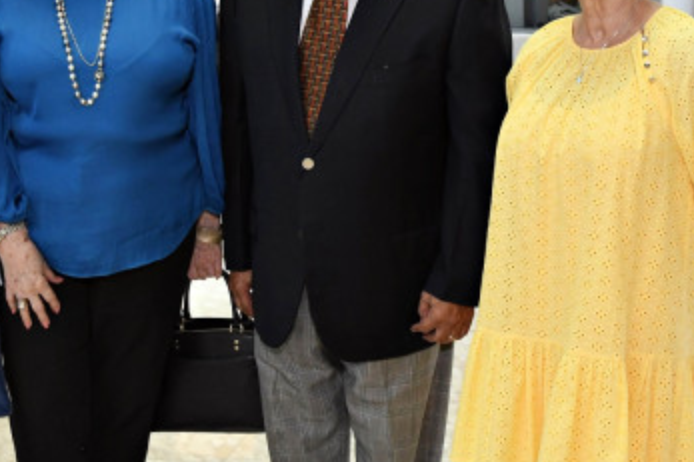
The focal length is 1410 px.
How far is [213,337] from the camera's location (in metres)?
2.55

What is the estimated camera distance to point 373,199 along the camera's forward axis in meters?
2.31

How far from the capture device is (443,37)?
7.49 feet

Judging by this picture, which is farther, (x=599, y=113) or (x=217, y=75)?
(x=217, y=75)

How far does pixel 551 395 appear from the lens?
2.13 metres

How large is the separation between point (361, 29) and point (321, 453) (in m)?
0.77

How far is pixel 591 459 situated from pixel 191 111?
88cm

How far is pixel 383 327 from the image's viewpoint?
2.36 metres

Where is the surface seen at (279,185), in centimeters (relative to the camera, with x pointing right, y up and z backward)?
(-11, 8, -235)

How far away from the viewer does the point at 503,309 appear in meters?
2.17

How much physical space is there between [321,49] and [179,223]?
379 mm

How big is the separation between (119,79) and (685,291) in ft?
3.06

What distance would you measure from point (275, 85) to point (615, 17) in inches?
22.0

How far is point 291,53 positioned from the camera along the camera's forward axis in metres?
2.33

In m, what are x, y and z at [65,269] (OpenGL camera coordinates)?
(-0.46, -0.06, -2.31)

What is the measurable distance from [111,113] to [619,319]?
854mm

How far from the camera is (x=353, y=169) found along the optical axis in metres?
2.29

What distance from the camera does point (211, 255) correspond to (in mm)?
2502

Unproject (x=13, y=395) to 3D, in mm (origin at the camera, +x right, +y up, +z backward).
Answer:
(-576, -283, -2409)
